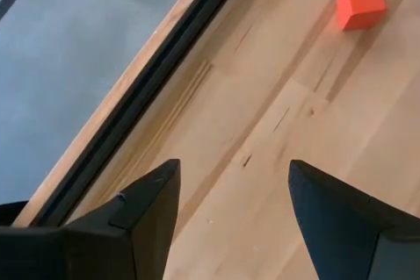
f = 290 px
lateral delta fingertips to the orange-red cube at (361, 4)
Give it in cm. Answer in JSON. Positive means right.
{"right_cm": 11.5}
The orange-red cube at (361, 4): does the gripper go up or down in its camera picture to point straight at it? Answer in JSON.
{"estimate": "up"}
